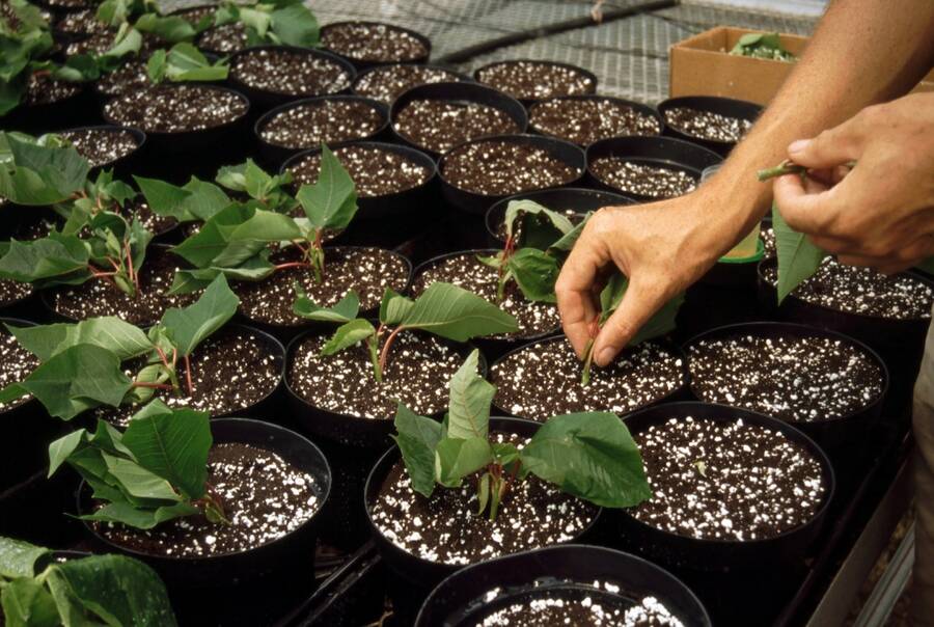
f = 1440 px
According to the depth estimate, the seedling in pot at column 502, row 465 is 101 cm from the camera.
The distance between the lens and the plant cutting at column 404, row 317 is 118 cm.
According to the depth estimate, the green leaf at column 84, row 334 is 115 cm from the camera.
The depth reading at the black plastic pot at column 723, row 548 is 96 cm.
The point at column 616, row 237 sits 114 cm from the camera.
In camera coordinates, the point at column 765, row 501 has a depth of 103 cm.
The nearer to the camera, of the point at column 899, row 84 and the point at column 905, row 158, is the point at column 905, row 158.
